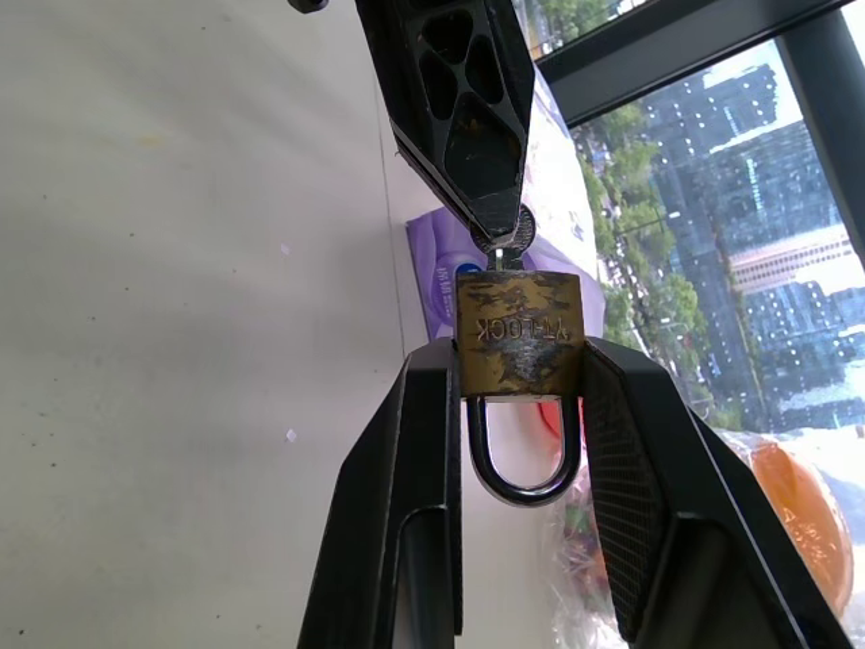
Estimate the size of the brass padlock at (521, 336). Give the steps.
Actual size ~ 2.5 cm
Endpoints: (521, 271), (521, 398)
Apparent size = 398 - 271 = 127 px
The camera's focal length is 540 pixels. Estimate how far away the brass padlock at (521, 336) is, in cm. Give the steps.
Depth = focal length * actual size / apparent size = 540 * 2.5 / 127 = 10.6 cm
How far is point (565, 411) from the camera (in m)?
0.102
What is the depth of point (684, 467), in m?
0.062
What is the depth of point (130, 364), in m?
0.165
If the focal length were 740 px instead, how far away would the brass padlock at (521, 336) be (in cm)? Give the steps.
Depth = focal length * actual size / apparent size = 740 * 2.5 / 127 = 14.6 cm
